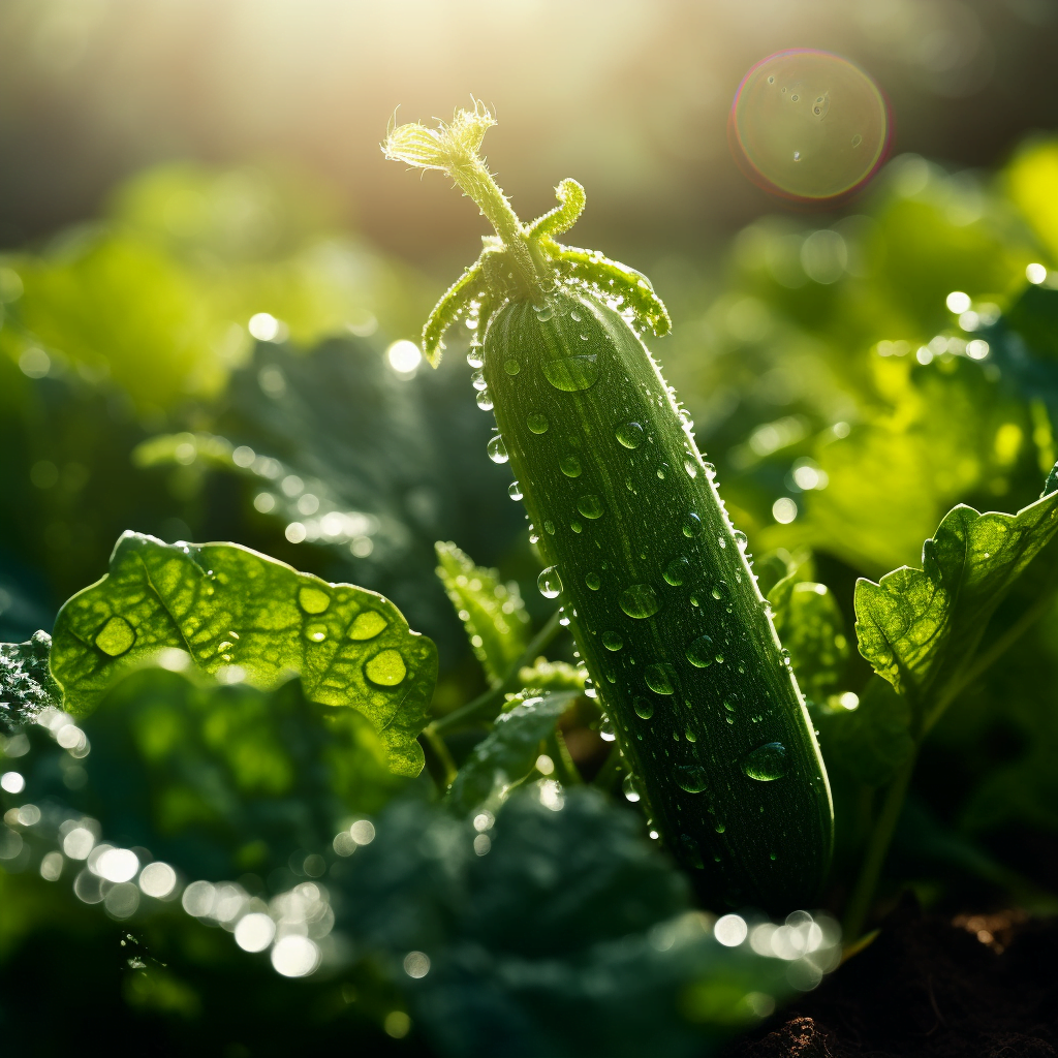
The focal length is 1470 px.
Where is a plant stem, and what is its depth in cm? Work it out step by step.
Location: (877, 851)
Edge pixels: (847, 942), (915, 746)
Apparent span = √((915 − 847)² + (942 − 746)²) = 207 px
Physical span ≈ 4.5 cm
Distance = focal length × physical span ÷ apparent span = 1470 × 4.5 ÷ 207 = 32.0 cm
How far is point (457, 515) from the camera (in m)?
0.45
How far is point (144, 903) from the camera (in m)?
0.22
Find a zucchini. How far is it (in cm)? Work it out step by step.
Location: (638, 543)
Edge pixels: (460, 113), (790, 906)
Apparent span = √((790 − 460)² + (906 − 113)²) = 859 px
Physical span ≈ 16.6 cm
Distance = focal length × physical span ÷ apparent span = 1470 × 16.6 ÷ 859 = 28.4 cm
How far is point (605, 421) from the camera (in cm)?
28.3
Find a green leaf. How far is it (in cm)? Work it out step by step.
Location: (249, 633)
Edge pixels: (71, 599), (436, 672)
Apparent span = √((436 − 71)² + (672 − 599)²) = 372 px
Physical span ≈ 7.1 cm
Distance = focal length × physical span ÷ apparent span = 1470 × 7.1 ÷ 372 = 28.1 cm
